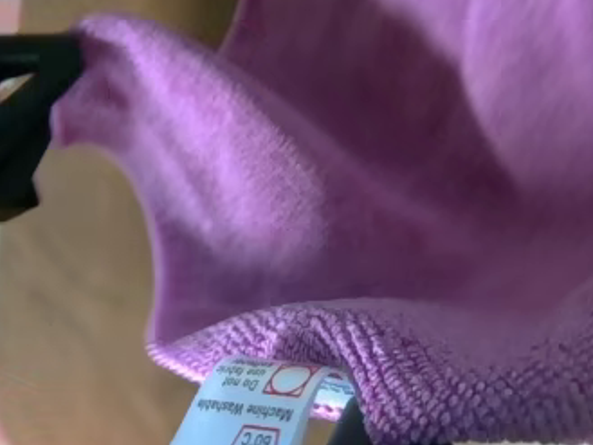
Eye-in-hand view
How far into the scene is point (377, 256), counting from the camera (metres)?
Roughly 0.20 metres from the viewpoint.
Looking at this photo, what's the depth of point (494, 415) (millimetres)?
Around 80 millimetres.
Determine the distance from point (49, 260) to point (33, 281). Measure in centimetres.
Roughly 6 centimetres in a straight line.
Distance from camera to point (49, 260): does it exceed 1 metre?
no
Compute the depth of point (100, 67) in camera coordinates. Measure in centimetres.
24 centimetres from the camera.
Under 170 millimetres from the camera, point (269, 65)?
no
